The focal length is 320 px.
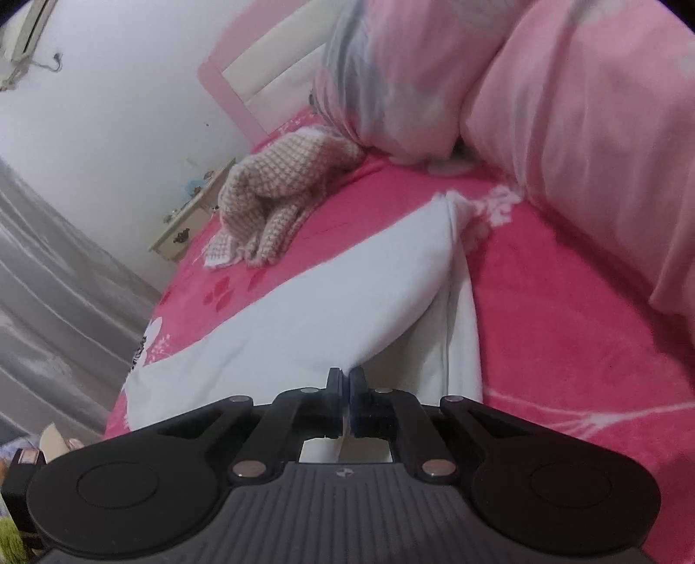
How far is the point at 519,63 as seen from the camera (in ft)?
0.399

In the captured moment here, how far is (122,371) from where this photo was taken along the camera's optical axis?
4.130 feet

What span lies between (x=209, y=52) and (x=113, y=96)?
0.608 m

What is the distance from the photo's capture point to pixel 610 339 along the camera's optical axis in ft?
0.419

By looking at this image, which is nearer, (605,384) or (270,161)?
(605,384)

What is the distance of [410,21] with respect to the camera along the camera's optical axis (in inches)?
6.54

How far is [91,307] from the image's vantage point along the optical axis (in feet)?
3.835

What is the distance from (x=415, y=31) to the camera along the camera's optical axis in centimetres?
16.9

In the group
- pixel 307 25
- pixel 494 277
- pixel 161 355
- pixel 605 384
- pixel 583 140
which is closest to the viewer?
pixel 583 140

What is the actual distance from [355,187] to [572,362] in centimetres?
39.2

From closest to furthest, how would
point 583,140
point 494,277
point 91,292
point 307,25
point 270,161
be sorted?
1. point 583,140
2. point 494,277
3. point 270,161
4. point 307,25
5. point 91,292

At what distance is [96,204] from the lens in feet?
4.273

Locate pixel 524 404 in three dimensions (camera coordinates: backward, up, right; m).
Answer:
(-0.147, -0.058, 0.095)

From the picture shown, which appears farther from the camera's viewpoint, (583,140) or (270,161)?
(270,161)

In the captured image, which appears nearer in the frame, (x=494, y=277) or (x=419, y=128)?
(x=494, y=277)

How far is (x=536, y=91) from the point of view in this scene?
11.3 cm

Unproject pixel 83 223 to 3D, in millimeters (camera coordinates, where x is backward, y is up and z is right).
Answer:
(-1272, 391, -1398)

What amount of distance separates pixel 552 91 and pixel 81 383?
166.4 centimetres

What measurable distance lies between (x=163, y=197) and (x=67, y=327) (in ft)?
2.852

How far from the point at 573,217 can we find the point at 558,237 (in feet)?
0.185

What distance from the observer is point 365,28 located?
0.716 feet

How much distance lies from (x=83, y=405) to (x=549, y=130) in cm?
164.4

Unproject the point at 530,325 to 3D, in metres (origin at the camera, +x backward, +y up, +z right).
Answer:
(-0.169, -0.017, 0.108)
